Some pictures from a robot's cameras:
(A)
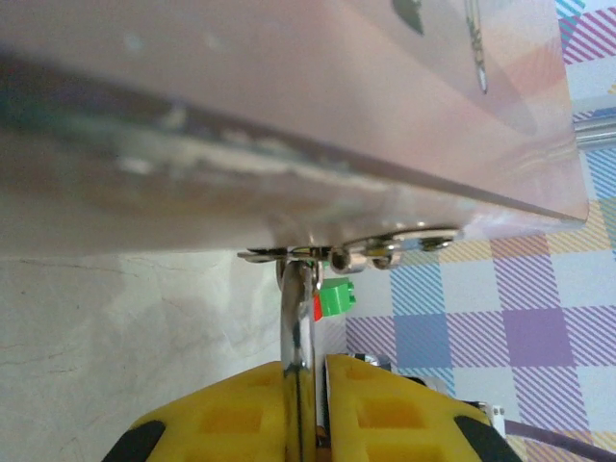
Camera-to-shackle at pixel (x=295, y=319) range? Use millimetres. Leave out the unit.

65

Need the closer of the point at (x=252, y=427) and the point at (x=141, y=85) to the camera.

point at (x=141, y=85)

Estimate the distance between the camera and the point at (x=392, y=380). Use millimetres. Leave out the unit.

75

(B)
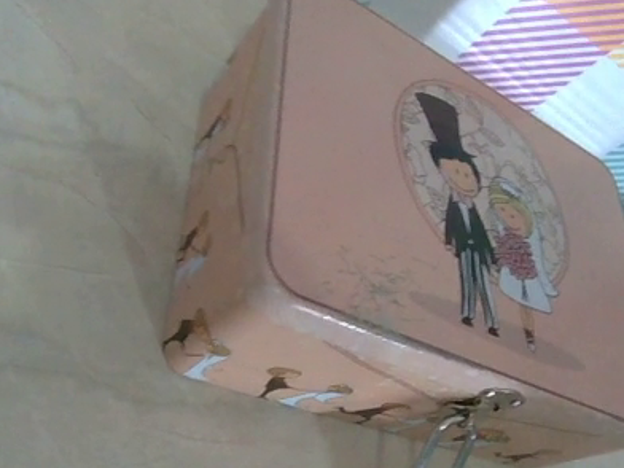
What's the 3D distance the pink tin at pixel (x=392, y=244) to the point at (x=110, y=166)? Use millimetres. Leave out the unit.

136

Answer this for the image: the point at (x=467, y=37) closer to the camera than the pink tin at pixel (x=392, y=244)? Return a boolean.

False

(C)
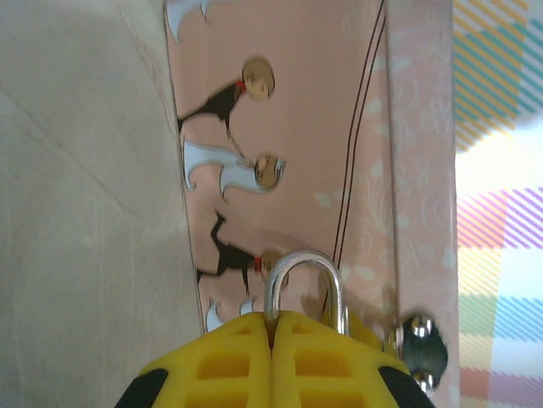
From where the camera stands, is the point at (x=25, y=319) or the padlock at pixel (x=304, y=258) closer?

point at (x=25, y=319)

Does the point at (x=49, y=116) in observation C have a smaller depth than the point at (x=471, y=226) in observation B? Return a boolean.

True

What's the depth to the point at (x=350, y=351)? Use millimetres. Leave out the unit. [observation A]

671

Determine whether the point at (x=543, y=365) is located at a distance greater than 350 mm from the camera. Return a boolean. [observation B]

False

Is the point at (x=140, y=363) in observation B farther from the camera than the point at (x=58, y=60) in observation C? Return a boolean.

True

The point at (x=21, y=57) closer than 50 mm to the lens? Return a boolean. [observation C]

False

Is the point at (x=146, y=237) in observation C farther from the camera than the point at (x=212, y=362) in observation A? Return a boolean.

False

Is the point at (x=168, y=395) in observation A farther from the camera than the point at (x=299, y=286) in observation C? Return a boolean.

True

